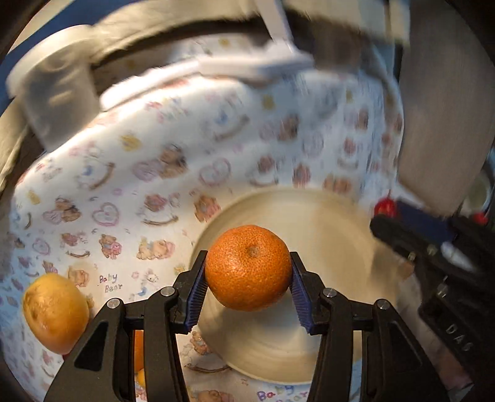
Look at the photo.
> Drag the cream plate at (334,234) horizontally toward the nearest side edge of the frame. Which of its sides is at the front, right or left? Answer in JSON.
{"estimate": "right"}
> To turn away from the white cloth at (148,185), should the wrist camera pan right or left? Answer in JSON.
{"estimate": "right"}
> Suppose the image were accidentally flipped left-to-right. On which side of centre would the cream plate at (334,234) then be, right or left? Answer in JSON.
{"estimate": "left"}
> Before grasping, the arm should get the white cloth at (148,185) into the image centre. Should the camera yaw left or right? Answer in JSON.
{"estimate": "left"}
